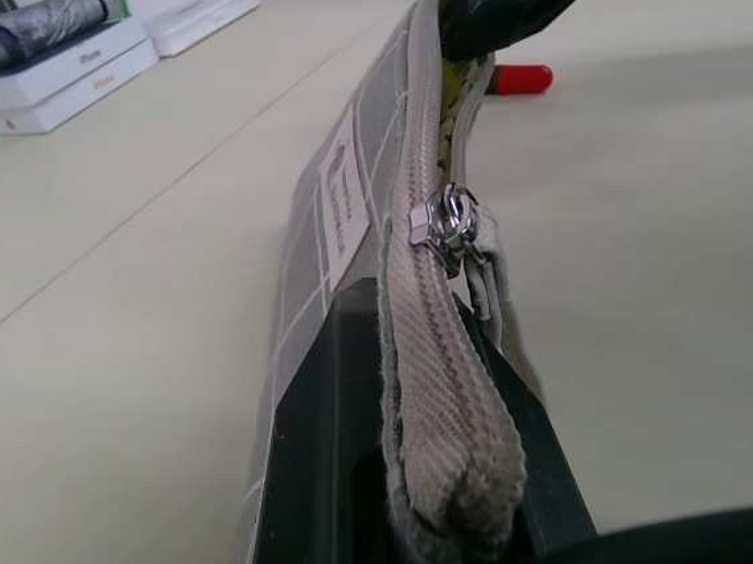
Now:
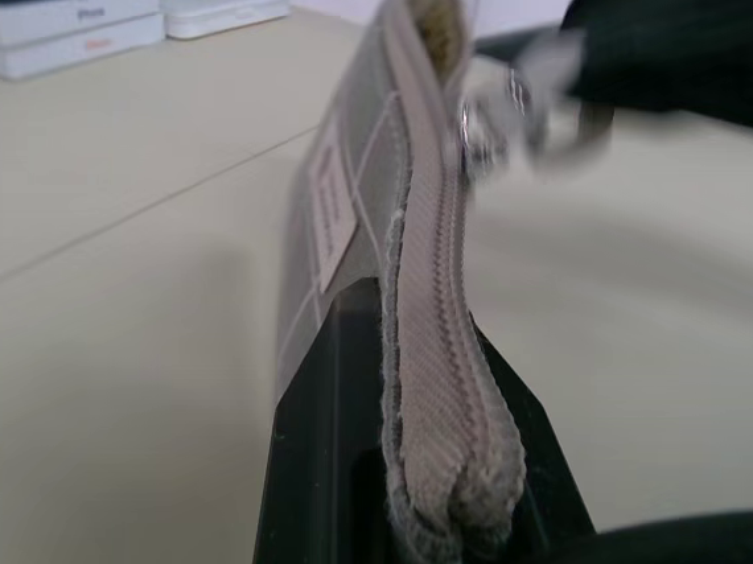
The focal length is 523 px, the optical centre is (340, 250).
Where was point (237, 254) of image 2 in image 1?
[256, 187]
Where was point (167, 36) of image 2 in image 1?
[159, 57]
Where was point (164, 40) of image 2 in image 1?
[158, 61]
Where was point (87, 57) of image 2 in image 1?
[99, 95]
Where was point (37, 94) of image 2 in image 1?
[68, 135]
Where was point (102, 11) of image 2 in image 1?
[98, 52]
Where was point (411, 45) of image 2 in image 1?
moved
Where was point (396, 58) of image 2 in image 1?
moved
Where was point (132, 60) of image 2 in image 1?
[136, 85]
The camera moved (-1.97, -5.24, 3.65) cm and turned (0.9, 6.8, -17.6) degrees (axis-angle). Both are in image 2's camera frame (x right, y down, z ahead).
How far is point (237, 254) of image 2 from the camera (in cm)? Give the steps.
In image 1: (256, 187)
Lens distortion: small
Without the rotation = (256, 187) rotated by (-0.9, -6.8, 17.6) degrees = (215, 161)
Parallax in y = 161 − 254 = -93 px
Pixels from centre = 161 − 250 = -89 px
Depth = (focal length × move down − pixels from centre × move ahead) ÷ parallax = (523 × (-5.24) − (-89) × 3.65) ÷ (-93) = (-2740.52 − (-324.85)) ÷ (-93) = -2415.67 ÷ (-93) = 26.0 cm
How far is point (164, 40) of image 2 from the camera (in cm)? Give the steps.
In image 1: (158, 61)
Lens distortion: small
Without the rotation = (158, 61) rotated by (-0.9, -6.8, 17.6) degrees = (156, 5)
Parallax in y = 5 − 40 = -35 px
Pixels from centre = 5 − 250 = -245 px
Depth = (focal length × move down − pixels from centre × move ahead) ÷ parallax = (523 × (-5.24) − (-245) × 3.65) ÷ (-35) = (-2740.52 − (-894.25)) ÷ (-35) = -1846.27 ÷ (-35) = 52.8 cm
